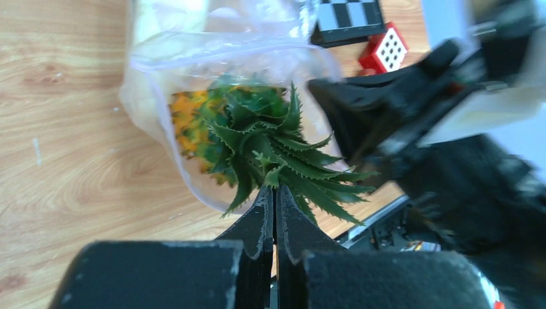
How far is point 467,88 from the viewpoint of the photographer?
0.405 ft

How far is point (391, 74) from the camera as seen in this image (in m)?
0.172

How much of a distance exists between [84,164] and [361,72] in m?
0.406

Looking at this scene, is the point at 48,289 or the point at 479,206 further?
the point at 48,289

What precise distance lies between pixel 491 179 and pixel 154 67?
0.710ft

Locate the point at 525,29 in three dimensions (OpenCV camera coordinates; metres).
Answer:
(0.072, -0.037, 0.080)

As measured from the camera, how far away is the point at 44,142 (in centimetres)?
23.3

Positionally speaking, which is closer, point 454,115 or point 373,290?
point 373,290

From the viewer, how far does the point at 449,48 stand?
13.4cm

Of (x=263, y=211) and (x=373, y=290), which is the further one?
(x=263, y=211)

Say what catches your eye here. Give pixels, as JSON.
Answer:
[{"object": "toy pineapple", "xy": [213, 129]}]

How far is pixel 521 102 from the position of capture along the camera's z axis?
9.2cm

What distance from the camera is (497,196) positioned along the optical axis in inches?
5.21

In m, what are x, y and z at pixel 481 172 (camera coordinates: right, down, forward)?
(0.100, 0.008, 0.135)

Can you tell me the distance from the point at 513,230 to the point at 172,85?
222 mm

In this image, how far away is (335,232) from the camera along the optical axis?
0.418 meters

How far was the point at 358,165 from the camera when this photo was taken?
17.9 cm

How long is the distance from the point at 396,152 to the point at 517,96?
0.161 feet
